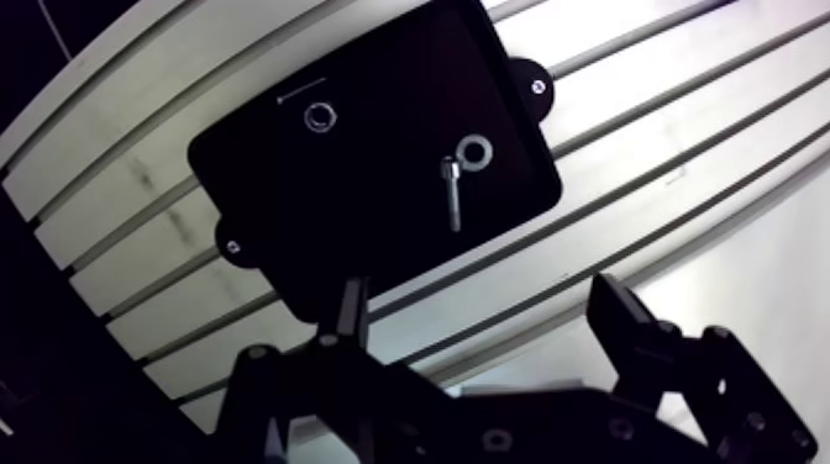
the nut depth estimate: 10.8 inches.
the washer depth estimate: 11.4 inches.
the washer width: 0.9 inches.
